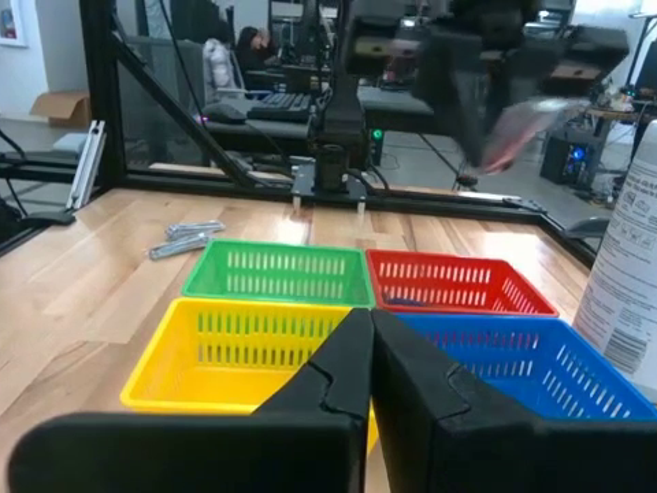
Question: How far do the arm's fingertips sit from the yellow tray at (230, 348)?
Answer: 0.26 m

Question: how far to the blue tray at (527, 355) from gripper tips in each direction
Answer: 0.15 m right; 0.15 m down; 0.21 m forward

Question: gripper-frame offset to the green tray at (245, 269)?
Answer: 0.10 m left; 0.12 m down; 0.31 m forward

